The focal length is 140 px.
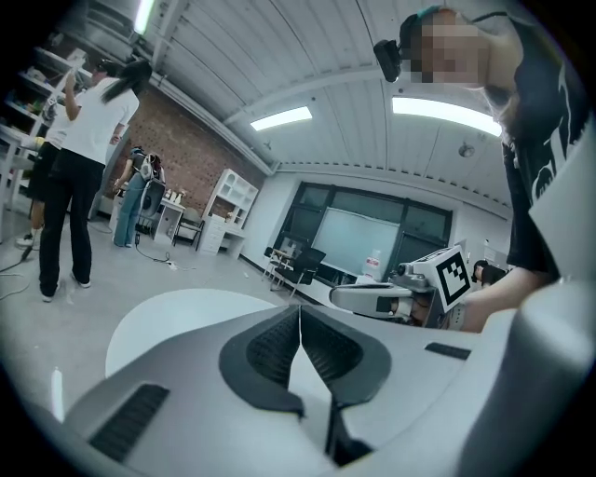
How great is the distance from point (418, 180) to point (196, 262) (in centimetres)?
422.3

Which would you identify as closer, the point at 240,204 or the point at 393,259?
the point at 393,259

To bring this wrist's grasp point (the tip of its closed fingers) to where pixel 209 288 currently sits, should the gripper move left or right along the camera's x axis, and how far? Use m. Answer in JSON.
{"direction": "left", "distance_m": 1.110}

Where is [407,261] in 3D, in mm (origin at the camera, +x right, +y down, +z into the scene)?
(2064, 454, 2252)

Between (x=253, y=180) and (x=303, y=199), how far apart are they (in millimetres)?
1543

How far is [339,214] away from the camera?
311.6 cm

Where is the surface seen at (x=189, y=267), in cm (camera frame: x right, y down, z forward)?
(-159.0, 44.8, 173.9)

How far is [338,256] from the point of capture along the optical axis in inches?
114.74

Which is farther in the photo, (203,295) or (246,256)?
(246,256)

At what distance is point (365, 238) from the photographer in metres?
2.731

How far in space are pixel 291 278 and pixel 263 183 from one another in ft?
10.428

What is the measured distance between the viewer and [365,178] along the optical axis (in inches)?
100.66

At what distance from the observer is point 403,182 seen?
2.190 meters

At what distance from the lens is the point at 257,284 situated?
2.386m

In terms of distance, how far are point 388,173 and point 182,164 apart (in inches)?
164.19

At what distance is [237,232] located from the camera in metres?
3.168

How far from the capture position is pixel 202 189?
2.751 m

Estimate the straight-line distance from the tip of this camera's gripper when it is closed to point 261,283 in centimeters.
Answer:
262.8

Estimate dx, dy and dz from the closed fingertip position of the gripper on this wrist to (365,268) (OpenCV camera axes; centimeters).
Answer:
(107.3, 45.3, 199.6)

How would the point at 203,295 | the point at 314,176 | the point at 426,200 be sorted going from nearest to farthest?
the point at 203,295
the point at 426,200
the point at 314,176

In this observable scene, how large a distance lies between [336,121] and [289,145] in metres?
1.381

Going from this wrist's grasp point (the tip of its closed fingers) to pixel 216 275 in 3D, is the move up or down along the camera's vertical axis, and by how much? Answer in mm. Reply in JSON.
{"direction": "down", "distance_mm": 540}

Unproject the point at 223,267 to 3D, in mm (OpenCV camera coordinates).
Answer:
(-1389, 573, 2429)

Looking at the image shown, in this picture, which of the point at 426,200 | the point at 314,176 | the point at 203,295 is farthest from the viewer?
the point at 314,176

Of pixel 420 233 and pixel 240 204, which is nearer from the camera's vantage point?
pixel 420 233

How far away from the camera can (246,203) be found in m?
3.575

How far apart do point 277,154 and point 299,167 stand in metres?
0.711
